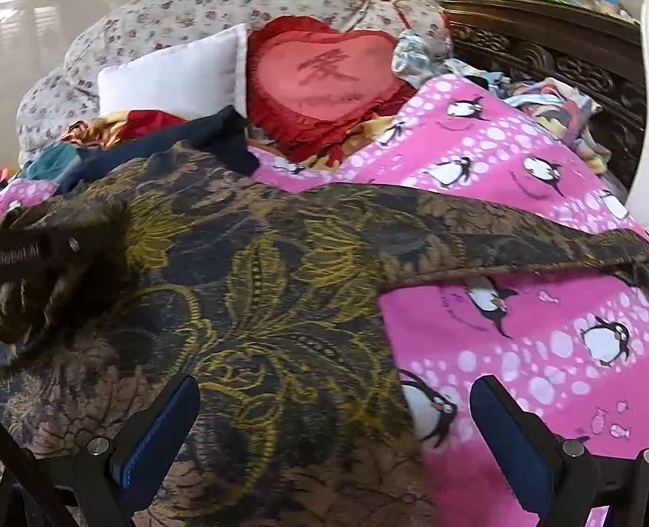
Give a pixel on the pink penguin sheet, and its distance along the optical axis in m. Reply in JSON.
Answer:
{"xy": [555, 341], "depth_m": 0.202}

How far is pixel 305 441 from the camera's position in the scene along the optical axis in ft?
0.471

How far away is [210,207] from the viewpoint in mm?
237

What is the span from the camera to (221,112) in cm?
42.9

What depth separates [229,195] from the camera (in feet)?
0.805

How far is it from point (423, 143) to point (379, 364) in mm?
333

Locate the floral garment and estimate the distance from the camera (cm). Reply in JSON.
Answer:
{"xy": [256, 299], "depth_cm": 19.0}

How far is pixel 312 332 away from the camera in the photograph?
17.6 cm

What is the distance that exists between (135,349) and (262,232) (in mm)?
113

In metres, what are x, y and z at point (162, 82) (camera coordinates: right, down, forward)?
(-0.365, -0.410, 0.590)

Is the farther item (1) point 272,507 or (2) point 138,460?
(1) point 272,507

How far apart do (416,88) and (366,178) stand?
34.2 centimetres

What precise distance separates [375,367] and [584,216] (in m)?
0.321

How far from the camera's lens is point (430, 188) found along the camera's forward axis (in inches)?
13.79

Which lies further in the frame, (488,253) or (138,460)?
(488,253)

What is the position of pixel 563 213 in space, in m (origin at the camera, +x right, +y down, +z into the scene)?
(0.265, -0.060, 0.291)

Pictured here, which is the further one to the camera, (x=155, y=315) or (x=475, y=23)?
(x=475, y=23)

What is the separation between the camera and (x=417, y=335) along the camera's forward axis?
0.195 metres

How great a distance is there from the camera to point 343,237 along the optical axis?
0.672ft
